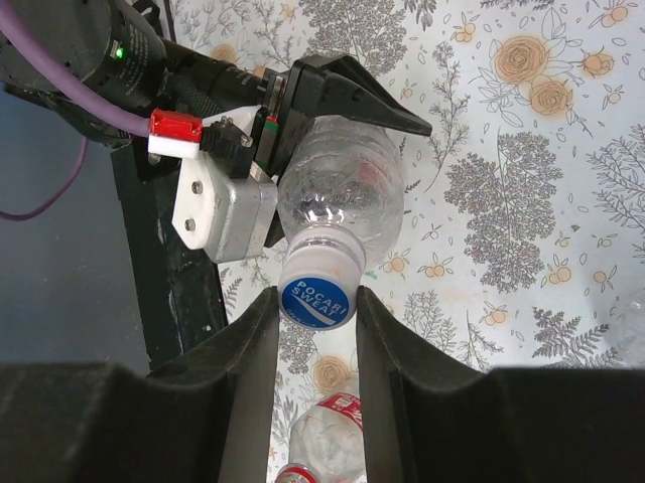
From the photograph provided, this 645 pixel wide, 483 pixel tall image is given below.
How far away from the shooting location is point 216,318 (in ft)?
1.450

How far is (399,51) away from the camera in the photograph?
362mm

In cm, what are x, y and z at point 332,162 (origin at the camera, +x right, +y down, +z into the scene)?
(0.4, -3.8, 18.2)

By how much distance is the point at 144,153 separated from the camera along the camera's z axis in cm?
47.6

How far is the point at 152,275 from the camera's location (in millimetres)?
475

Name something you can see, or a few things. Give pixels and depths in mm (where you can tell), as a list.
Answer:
- blue cap (319, 305): 137 mm
- clear bottle (343, 185)

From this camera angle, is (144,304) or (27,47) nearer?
(27,47)

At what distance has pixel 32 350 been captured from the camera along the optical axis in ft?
1.856

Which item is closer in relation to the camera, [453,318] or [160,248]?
[453,318]

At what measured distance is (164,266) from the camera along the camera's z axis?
469 mm

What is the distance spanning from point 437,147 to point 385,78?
3.26 inches

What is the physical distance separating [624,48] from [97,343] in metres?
0.631

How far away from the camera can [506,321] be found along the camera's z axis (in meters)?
0.326

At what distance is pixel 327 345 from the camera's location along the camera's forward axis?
0.387 meters

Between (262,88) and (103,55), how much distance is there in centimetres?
7.4

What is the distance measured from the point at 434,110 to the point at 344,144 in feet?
0.626

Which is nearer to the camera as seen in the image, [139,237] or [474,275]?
[474,275]

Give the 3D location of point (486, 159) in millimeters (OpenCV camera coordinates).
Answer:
(138, -73, 333)
